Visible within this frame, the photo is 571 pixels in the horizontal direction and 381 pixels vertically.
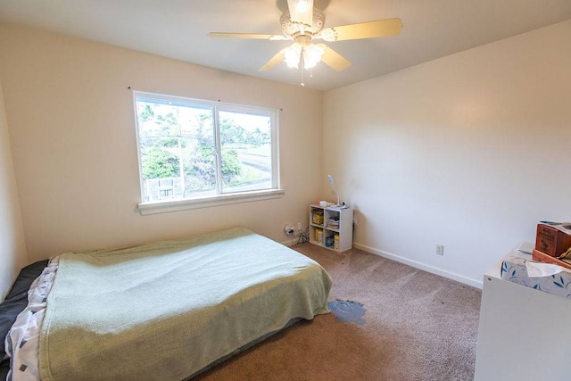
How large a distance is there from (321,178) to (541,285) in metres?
2.98

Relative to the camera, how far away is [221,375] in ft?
4.98

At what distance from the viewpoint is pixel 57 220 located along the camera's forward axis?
2080 mm

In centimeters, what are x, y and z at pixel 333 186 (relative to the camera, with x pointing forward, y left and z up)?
(382, -75, 6)

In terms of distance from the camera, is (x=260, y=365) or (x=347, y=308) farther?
(x=347, y=308)

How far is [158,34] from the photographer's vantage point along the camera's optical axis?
2008mm

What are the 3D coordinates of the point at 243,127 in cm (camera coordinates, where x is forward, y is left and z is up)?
(316, 55, 82)

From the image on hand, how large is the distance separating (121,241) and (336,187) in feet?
9.25

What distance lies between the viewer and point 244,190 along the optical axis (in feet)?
10.6

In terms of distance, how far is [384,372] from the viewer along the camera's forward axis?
1526 millimetres

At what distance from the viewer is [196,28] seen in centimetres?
192

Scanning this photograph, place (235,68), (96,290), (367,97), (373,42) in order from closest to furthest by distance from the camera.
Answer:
(96,290) → (373,42) → (235,68) → (367,97)

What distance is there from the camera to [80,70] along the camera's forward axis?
2076 mm

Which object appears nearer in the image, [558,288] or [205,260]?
[558,288]

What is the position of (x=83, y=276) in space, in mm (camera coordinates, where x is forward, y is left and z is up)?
(1767, 1459, -618)

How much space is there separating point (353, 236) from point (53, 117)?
3.55m

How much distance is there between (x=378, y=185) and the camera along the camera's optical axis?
325 centimetres

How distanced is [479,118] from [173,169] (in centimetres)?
313

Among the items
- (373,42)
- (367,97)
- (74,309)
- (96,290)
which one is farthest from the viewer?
(367,97)

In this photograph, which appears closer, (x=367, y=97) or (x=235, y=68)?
(x=235, y=68)

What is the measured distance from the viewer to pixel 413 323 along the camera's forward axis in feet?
6.49

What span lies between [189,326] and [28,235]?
1.70 meters

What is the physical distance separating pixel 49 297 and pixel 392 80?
12.0 ft
